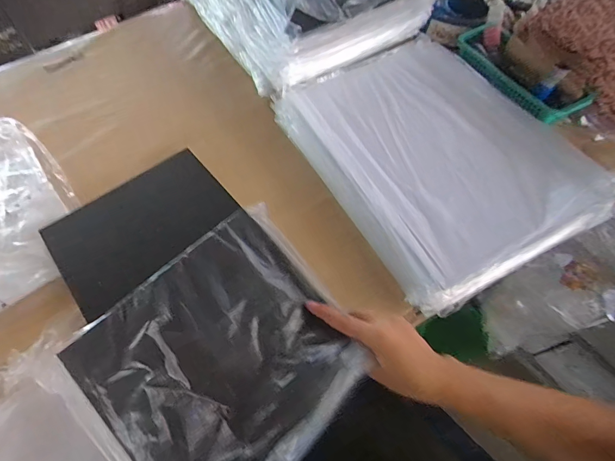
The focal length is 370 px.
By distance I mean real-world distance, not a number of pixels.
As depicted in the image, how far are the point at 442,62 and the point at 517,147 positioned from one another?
21.6 cm

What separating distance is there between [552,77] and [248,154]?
51.7 centimetres

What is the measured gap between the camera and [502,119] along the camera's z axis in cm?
62.6

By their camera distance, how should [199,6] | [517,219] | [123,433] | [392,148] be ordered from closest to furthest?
[123,433]
[517,219]
[392,148]
[199,6]

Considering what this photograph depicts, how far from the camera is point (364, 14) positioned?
640mm

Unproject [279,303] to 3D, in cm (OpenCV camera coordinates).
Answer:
(-3.3, 8.4, 42.6)

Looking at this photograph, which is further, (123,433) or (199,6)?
(199,6)

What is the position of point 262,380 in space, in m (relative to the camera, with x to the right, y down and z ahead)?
(-0.048, 0.159, 0.393)

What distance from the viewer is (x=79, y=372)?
1.219 feet

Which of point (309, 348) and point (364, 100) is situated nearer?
point (309, 348)

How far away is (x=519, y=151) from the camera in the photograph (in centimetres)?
59.3

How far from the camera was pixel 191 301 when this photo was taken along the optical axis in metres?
0.41

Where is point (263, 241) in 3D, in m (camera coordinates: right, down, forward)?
(-0.054, 0.014, 0.448)

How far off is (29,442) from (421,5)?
877mm

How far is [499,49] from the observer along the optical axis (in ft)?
2.42

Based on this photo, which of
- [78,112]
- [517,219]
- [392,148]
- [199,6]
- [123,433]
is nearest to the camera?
[123,433]

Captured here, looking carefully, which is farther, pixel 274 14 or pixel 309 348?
pixel 274 14

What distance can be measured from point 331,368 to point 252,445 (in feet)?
0.35

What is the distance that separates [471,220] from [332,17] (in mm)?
381

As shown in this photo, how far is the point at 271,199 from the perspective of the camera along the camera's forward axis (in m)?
0.62

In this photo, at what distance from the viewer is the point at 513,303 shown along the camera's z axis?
3.620 ft

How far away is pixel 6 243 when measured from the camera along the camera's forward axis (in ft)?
1.74

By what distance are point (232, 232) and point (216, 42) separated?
580mm
